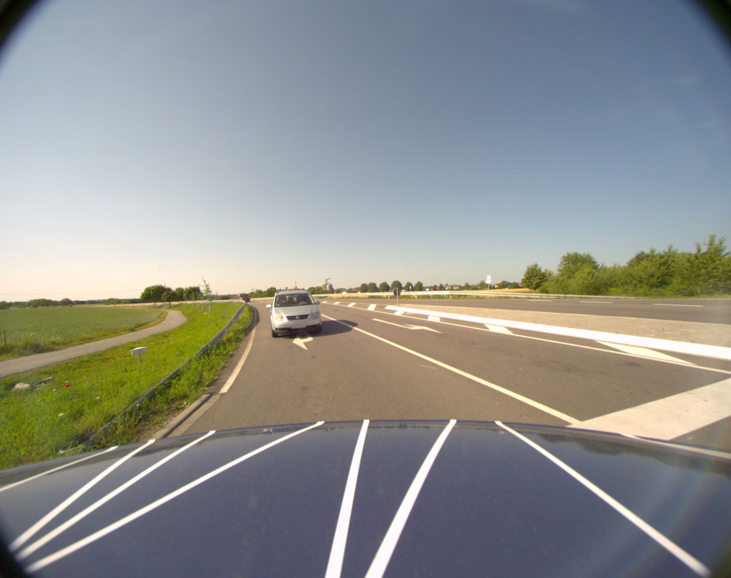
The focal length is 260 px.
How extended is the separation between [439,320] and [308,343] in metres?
6.21

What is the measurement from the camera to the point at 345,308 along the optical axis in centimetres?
2081

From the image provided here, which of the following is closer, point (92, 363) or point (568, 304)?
point (92, 363)

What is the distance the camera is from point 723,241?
2235 cm

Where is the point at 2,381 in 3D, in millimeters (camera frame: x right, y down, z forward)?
(-10269, 2515, 7228)

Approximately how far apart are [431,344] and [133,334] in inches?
1014

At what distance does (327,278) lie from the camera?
5316 cm

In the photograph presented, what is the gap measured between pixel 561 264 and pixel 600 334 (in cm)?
6786

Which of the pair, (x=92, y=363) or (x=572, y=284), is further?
(x=572, y=284)

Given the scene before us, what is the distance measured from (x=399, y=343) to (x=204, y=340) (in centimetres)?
758

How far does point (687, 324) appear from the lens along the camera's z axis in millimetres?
8395

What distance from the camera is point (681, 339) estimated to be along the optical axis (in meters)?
5.80

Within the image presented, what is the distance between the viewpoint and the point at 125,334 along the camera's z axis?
21.8 m

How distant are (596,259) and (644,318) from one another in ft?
200

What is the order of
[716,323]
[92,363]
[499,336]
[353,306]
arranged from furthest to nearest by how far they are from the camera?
[353,306], [92,363], [716,323], [499,336]

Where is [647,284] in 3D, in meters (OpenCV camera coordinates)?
(29.21, -0.80, 26.72)

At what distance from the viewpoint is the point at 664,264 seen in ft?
95.0

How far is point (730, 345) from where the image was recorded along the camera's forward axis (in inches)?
206

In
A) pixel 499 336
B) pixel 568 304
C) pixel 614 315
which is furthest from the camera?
pixel 568 304

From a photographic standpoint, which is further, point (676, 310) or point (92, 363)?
point (676, 310)

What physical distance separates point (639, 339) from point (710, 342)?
47.4 inches

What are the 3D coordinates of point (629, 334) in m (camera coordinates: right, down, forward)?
(6.74, 1.09, 6.58)

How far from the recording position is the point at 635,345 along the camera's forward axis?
561 centimetres
